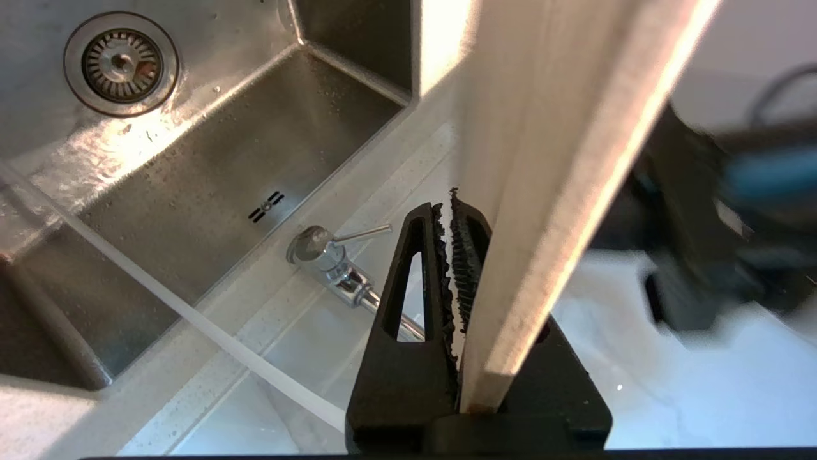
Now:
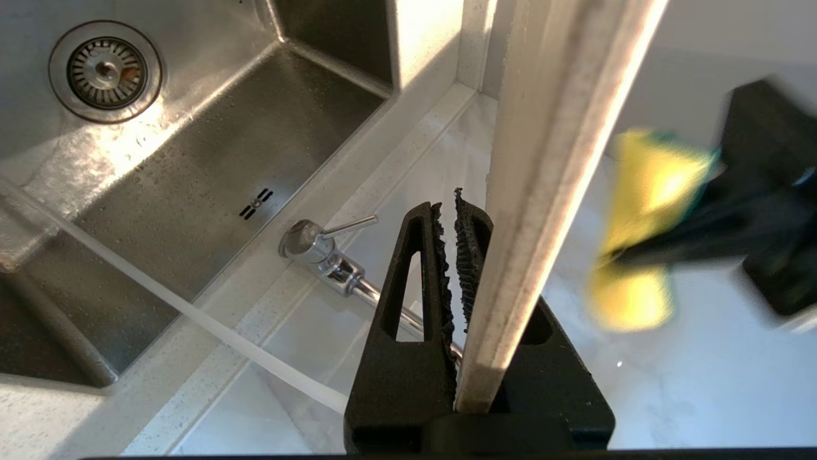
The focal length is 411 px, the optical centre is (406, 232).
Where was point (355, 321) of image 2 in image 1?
[359, 332]
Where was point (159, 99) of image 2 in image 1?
[174, 96]
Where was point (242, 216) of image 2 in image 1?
[251, 218]
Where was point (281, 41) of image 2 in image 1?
[300, 43]
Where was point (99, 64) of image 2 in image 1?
[116, 56]
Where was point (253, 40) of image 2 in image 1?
[272, 41]
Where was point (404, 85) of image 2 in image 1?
[424, 94]
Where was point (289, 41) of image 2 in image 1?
[308, 43]
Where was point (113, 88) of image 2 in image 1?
[128, 81]
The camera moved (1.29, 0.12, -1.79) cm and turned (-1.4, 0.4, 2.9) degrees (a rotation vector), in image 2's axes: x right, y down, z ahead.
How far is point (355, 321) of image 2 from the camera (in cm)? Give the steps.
Match in image 1: (359, 332)
Lens distortion: small
Without the rotation = (359, 332) rotated by (1.4, -0.4, -2.9) degrees = (361, 324)
Parallax in x = 361 - 355 = 6 px, too small to triangulate
Depth ≈ 57.1 cm
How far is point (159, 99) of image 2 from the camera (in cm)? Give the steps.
Match in image 1: (174, 96)
Lens distortion: small
Without the rotation = (174, 96) rotated by (1.4, -0.4, -2.9) degrees = (161, 96)
Parallax in y = 96 - 99 = -3 px, too small to triangulate
Depth ≈ 53.2 cm
